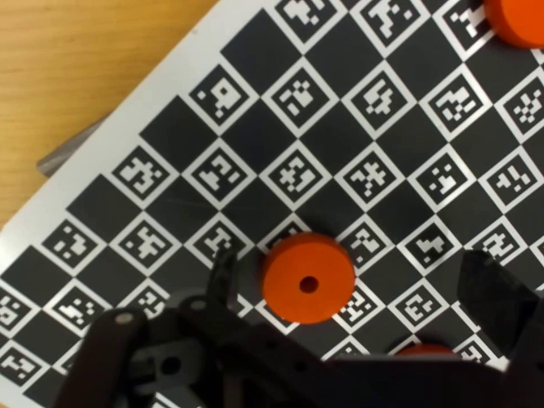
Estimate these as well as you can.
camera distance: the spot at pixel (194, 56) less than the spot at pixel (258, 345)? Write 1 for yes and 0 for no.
0
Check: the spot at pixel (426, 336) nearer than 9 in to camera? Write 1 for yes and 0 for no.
1
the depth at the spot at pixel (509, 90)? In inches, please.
Around 6 in.
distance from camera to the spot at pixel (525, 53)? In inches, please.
Estimated at 6 in.
